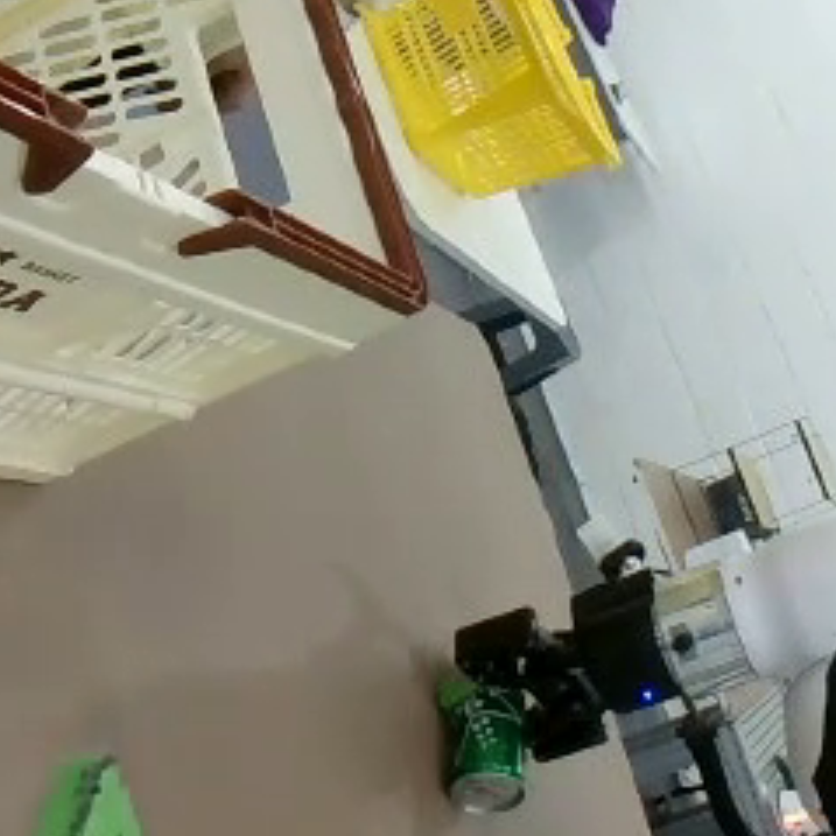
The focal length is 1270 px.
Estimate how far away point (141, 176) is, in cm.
34.3
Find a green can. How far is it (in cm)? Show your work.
Position in the image: (484, 718)
Opposite edges: (480, 687), (480, 813)
Span in pixels = 813 - 687 = 126 px
Physical span ≈ 8.9 cm
Depth = focal length × physical span / span in pixels = 1270 × 8.9 / 126 = 89.7 cm
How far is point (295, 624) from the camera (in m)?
0.75
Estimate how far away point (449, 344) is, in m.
1.25
